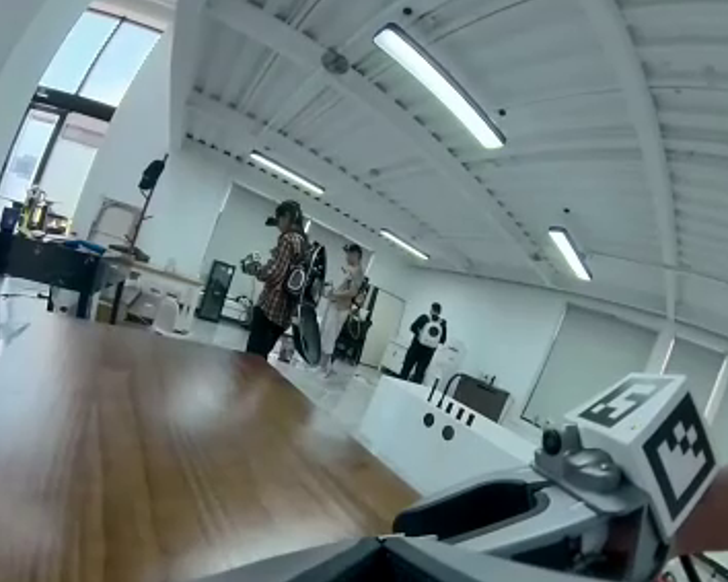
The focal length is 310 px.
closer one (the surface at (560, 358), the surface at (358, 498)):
surface at (358, 498)
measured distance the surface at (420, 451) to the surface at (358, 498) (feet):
6.6
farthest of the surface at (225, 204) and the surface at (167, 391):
surface at (225, 204)
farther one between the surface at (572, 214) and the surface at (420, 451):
surface at (572, 214)
